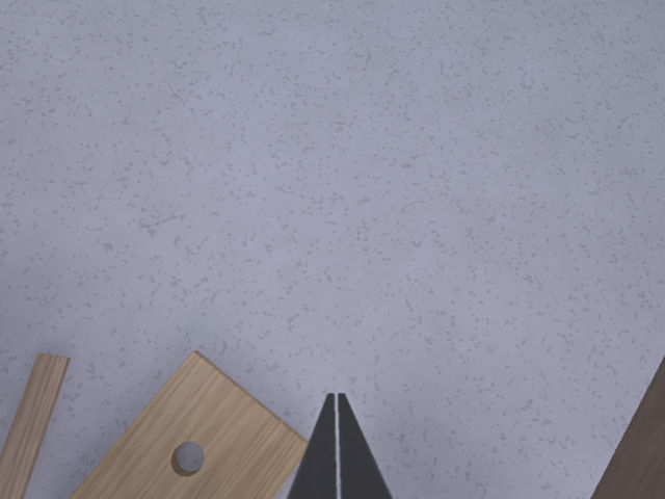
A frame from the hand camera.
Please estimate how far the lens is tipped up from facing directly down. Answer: 15°
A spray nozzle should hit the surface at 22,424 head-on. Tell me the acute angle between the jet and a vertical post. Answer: 0°
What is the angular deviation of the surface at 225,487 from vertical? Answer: 90°
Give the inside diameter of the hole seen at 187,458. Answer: 19 mm
